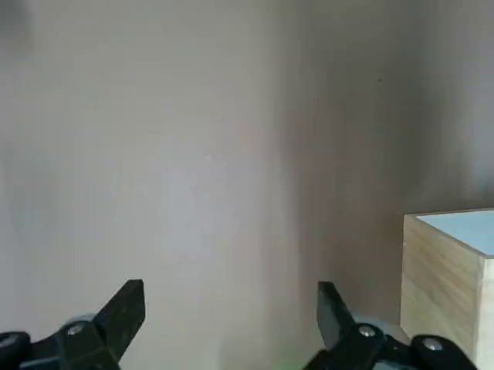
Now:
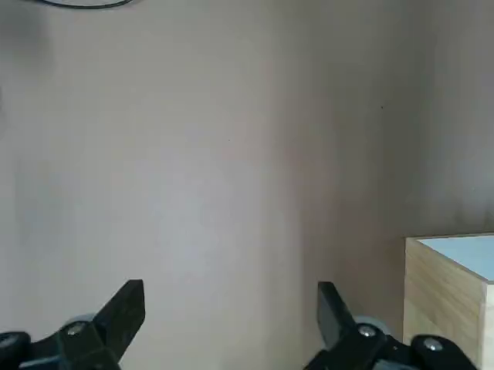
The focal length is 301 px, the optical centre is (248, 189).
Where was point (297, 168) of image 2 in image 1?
[291, 145]
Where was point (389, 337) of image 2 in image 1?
on the gripper
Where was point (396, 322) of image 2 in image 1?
[394, 299]
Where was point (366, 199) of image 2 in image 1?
[362, 175]
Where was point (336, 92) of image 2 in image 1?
[331, 64]
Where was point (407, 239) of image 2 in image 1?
[405, 216]
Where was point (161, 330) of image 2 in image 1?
[159, 312]
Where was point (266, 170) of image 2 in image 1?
[259, 148]
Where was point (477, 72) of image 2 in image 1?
[480, 37]
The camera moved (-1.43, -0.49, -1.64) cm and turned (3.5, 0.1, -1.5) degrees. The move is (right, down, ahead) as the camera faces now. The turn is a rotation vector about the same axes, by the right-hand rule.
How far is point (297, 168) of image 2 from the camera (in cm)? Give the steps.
In image 1: (291, 145)
Lens distortion: small
Without the rotation = (291, 145) rotated by (-3.5, -0.1, 1.5) degrees = (291, 165)
Disparity in x = 291 - 297 = -6 px, too small to triangulate
Depth by eye ≈ 58.5 cm
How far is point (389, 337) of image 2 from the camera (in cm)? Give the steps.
In image 1: it moves with the camera, so can't triangulate
Depth by eye ≈ 9.9 cm
